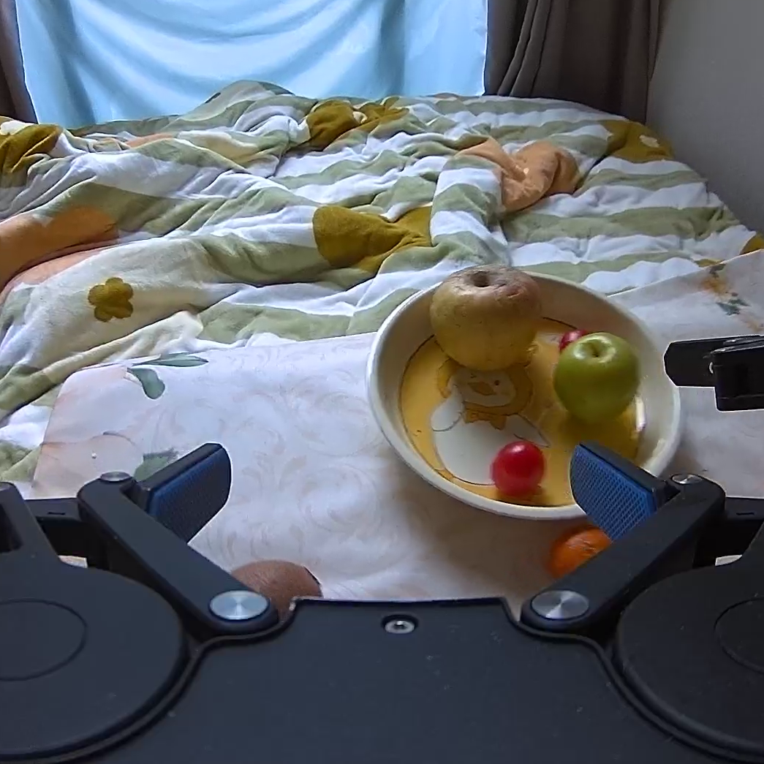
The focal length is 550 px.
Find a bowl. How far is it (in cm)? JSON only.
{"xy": [568, 303], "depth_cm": 38.5}
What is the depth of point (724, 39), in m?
0.932
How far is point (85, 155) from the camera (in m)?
0.781
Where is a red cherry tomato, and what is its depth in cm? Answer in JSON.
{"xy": [519, 465], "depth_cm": 27.5}
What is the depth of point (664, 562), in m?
0.071
